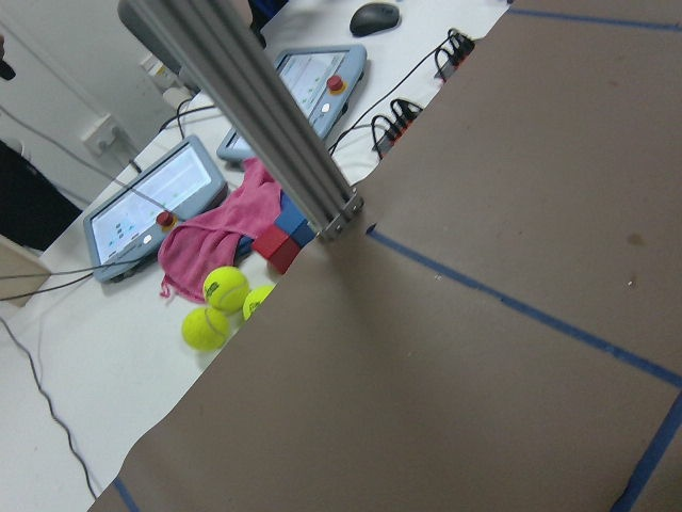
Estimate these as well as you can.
Looking at this photo, what's the depth of point (402, 256)?
Answer:
54.7 centimetres from the camera.
Report the depth value at point (74, 273).
Answer:
Its depth is about 98.7 centimetres.
is point (64, 269) further away than 200 centimetres from cam
Answer:
no
What's the length of the vector from point (74, 273) to point (269, 155)?
Answer:
Straight line: 69.4 centimetres.
Depth of point (489, 97) from the viewer?
Answer:
I'd say 62.1 centimetres.
how far away is point (64, 269) from point (402, 256)
Answer:
My estimate is 78.6 centimetres.
Out of point (630, 372) and point (506, 316), which one is the farther away?
Answer:
Point (506, 316) is further.
